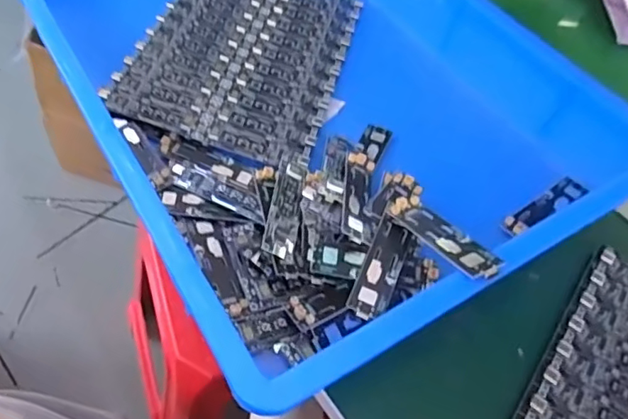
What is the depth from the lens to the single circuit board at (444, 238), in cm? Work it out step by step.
Edges: (392, 202), (495, 275)
Actual size across the view ≈ 8.1 cm
Size in pixels = √((495 - 392)² + (275 - 202)²) = 126 px
Focal length ≈ 540 px
Distance = focal length × actual size / size in pixels = 540 × 8.1 / 126 = 34.7 cm
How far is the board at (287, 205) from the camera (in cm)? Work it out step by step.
Edges: (296, 162), (276, 256)
Actual size across the view ≈ 7.0 cm
Size in pixels = √((296 - 276)² + (256 - 162)²) = 96 px
Distance = focal length × actual size / size in pixels = 540 × 7.0 / 96 = 39.4 cm
